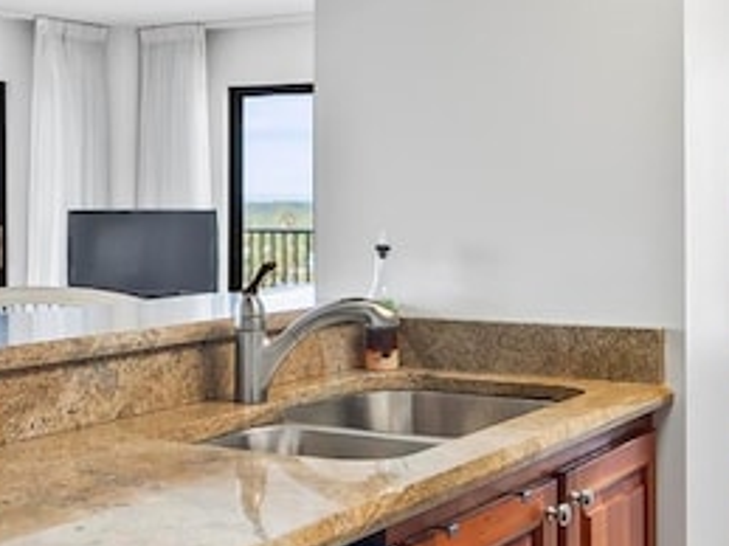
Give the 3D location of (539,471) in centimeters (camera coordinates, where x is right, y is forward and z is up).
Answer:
(28, 204, -32)

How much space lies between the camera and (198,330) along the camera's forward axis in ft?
7.57

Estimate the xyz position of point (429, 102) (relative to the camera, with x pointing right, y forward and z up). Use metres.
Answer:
(0.14, 2.73, 0.37)

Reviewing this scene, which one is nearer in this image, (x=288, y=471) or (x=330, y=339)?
(x=288, y=471)

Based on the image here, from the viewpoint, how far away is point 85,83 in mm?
8390

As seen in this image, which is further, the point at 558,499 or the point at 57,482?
the point at 558,499

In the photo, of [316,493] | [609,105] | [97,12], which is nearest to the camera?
[316,493]

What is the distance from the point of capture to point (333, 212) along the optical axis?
2.88 m

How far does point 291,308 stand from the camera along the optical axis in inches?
105

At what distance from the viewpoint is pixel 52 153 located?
8199 millimetres

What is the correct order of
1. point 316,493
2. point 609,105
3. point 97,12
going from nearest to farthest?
point 316,493 < point 609,105 < point 97,12

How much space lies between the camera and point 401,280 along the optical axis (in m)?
2.80

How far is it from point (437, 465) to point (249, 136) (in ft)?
22.3

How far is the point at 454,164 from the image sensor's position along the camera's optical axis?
2704 millimetres

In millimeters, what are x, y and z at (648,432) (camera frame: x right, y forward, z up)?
(552, 2450, -308)

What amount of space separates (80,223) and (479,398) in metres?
5.05

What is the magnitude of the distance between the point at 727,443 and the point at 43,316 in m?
1.46

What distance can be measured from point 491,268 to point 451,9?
1.82ft

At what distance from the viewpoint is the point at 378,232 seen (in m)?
2.82

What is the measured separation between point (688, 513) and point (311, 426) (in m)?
0.77

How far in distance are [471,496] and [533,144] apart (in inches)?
38.0

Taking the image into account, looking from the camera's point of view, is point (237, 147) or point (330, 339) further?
point (237, 147)

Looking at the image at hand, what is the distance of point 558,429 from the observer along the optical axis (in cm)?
205
